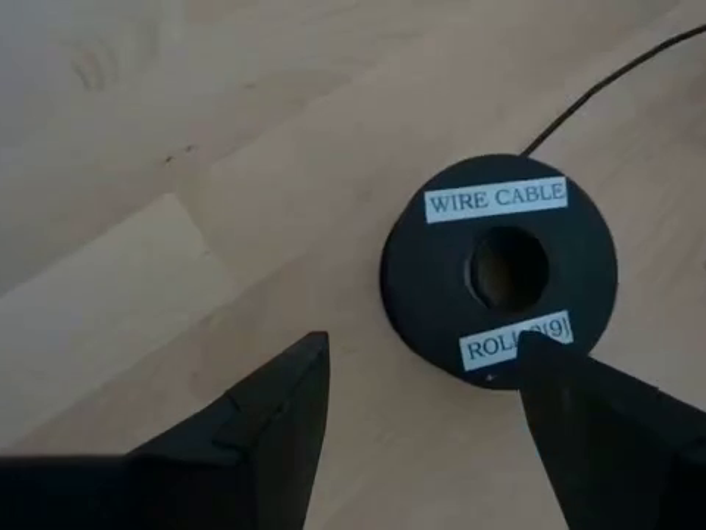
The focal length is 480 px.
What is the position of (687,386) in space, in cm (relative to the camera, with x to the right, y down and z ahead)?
(12.2, 4.4, 16.6)

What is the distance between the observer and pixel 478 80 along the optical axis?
173mm

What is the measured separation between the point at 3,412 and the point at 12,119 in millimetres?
98

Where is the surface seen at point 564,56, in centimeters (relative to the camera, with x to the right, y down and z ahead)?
(7.9, -7.8, 17.5)

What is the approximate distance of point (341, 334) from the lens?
0.540ft

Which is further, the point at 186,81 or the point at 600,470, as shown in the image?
the point at 186,81

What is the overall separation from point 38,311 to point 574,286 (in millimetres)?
170

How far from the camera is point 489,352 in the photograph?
129 millimetres

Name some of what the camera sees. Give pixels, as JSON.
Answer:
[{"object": "round black spool", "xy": [499, 265]}]

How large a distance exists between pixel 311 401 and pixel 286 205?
3.73 inches

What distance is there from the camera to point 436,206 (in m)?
0.134

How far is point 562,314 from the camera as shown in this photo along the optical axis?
130 millimetres

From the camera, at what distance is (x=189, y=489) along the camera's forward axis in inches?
1.73

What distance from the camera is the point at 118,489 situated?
0.120 ft

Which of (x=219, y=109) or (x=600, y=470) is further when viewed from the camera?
(x=219, y=109)

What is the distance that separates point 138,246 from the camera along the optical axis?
16.6cm

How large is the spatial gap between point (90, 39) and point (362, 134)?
0.101m
